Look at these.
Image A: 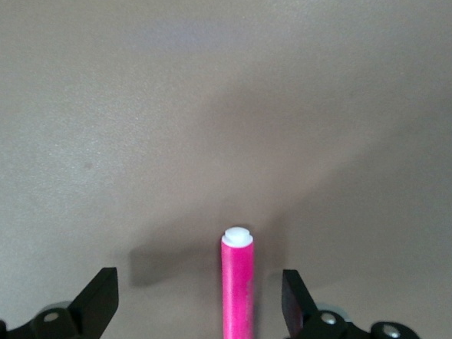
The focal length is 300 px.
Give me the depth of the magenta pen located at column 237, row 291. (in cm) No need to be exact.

15 centimeters

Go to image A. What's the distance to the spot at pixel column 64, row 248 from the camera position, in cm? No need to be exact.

16 centimeters

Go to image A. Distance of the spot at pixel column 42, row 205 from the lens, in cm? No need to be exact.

15 centimeters

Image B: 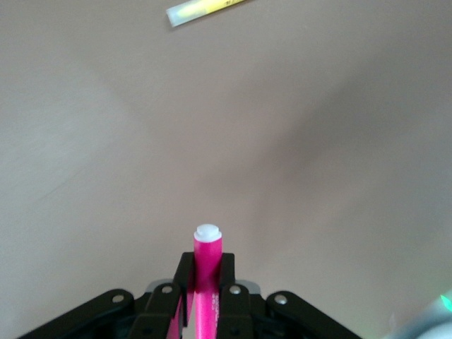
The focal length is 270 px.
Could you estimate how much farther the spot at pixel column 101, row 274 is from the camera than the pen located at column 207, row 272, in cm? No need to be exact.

19 centimeters

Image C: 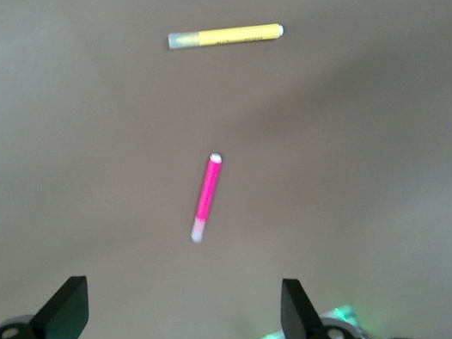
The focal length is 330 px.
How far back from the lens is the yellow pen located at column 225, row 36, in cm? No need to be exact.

38 centimeters

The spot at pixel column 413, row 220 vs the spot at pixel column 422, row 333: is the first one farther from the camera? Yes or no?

no

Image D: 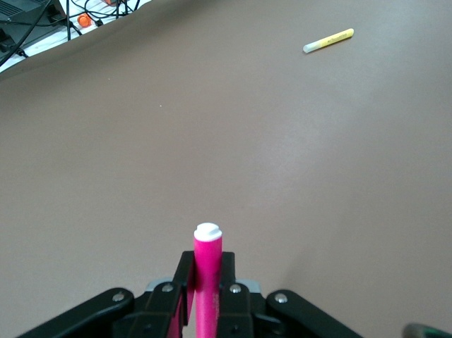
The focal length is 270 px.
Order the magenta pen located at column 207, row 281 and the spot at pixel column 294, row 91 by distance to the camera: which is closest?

the magenta pen located at column 207, row 281

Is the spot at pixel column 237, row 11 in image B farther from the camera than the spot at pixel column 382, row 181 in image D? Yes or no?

no

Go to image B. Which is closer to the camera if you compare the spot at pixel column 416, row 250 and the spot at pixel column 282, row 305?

the spot at pixel column 282, row 305

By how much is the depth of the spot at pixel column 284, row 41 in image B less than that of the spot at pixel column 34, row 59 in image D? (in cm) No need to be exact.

27 centimeters

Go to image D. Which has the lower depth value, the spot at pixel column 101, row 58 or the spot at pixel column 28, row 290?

the spot at pixel column 28, row 290

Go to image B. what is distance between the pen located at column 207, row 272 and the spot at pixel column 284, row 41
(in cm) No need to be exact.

25 centimeters

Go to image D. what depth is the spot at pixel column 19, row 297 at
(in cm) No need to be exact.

30 centimeters

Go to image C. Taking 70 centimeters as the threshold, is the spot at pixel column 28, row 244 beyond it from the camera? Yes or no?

no

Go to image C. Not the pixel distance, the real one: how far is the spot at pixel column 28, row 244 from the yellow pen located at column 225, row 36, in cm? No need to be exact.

39 centimeters

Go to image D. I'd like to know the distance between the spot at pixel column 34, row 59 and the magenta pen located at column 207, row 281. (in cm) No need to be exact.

63 centimeters

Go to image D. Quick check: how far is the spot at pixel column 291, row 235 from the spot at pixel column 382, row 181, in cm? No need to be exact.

16 centimeters

